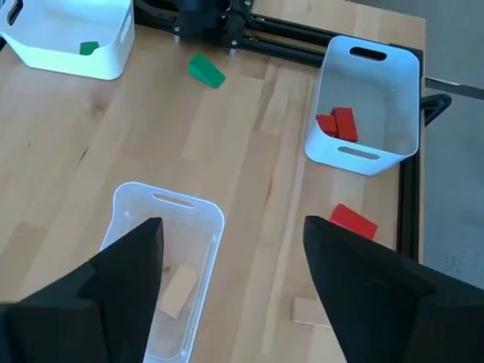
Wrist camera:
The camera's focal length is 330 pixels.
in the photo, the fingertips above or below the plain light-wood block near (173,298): above
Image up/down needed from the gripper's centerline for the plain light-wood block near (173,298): down
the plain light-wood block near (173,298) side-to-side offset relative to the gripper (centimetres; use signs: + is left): 5
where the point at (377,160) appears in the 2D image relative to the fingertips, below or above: above
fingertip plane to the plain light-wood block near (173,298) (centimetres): 24
